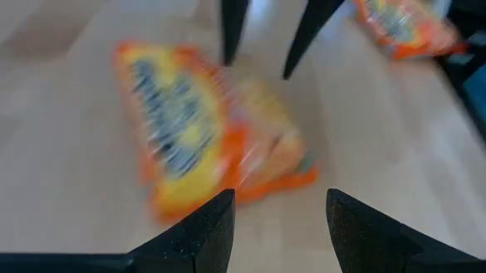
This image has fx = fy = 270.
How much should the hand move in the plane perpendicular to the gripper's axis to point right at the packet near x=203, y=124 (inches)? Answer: I'd say 1.8 inches to the left and 0.4 inches up.
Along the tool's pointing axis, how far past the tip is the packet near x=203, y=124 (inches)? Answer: Looks like 3.1 inches.
